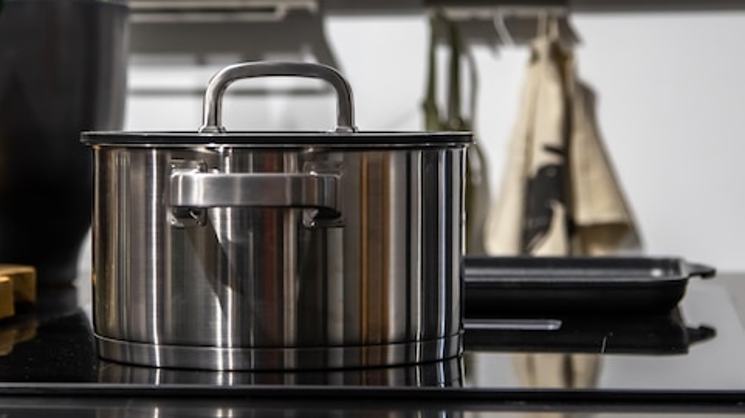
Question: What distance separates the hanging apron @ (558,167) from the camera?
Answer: 2.92 m

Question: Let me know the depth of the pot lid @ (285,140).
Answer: 1.34 m

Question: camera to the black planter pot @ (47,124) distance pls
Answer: 1.96 m

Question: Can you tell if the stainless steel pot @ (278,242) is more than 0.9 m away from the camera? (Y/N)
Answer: Y

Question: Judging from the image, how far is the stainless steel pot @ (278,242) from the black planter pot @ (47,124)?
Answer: 0.64 m

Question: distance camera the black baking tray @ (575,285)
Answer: 1.63 m

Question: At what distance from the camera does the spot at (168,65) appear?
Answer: 3.12 m

